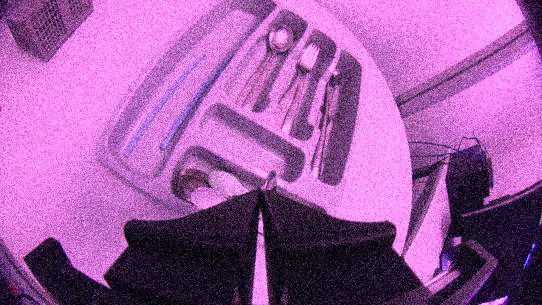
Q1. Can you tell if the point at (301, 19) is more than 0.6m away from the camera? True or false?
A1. False

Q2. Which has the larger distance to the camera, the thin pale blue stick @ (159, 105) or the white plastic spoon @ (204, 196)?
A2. thin pale blue stick

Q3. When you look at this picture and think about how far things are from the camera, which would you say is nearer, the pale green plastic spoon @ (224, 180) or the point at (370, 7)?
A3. pale green plastic spoon @ (224, 180)

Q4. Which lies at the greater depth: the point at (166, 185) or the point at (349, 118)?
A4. point at (349, 118)

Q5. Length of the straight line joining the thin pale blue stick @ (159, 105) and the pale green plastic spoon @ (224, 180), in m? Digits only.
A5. 0.123

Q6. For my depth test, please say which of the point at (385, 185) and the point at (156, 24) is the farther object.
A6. point at (385, 185)

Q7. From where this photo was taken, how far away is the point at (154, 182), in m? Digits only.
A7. 0.161

